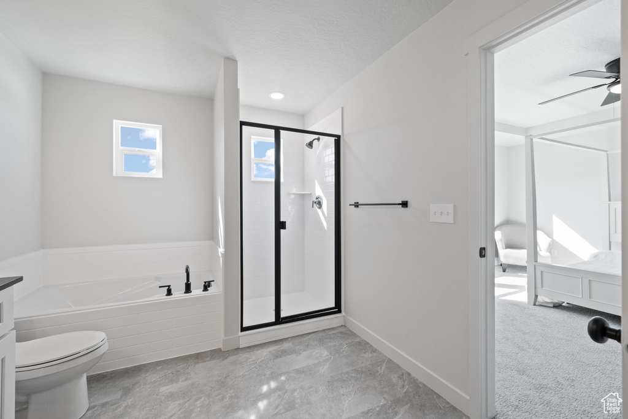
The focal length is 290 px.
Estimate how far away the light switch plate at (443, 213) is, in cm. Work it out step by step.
Edge pixels: (429, 213), (454, 213)
True size ≈ 15.9 cm
Size in pixels = 454 - 429 = 25 px
Depth = focal length × true size / size in pixels = 290 × 15.9 / 25 = 184.4 cm
